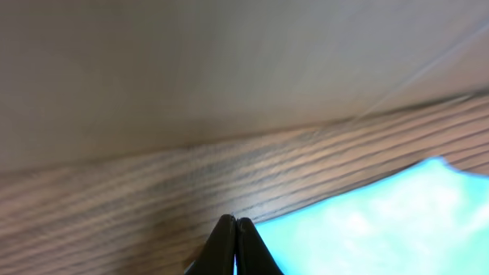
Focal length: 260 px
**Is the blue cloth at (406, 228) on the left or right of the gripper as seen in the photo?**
right

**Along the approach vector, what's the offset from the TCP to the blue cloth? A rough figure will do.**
6 centimetres

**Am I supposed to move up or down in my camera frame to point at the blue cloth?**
down

